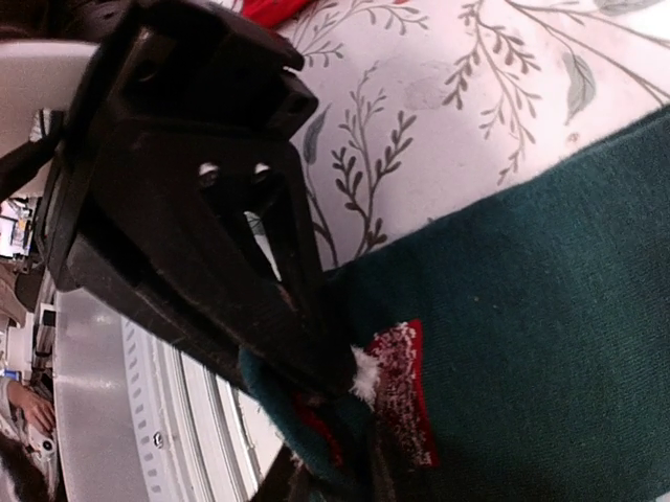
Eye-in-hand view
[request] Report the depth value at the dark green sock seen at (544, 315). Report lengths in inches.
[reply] 2.9 inches
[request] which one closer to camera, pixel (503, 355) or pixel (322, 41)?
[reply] pixel (503, 355)
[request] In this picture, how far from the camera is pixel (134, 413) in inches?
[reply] 8.0 inches
